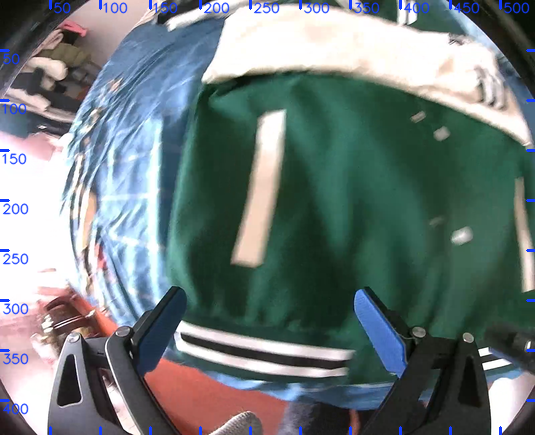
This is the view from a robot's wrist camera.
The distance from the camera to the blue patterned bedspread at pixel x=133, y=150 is 24.7 cm.
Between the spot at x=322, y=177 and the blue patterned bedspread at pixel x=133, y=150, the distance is 27.6 cm.
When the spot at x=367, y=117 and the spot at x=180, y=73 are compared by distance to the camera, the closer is the spot at x=367, y=117.
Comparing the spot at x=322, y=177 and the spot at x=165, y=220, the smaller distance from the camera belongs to the spot at x=322, y=177.
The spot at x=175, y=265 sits 17.5 cm from the camera.
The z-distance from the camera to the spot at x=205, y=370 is 15.9 cm.
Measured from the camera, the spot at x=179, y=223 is 17.9 cm away.
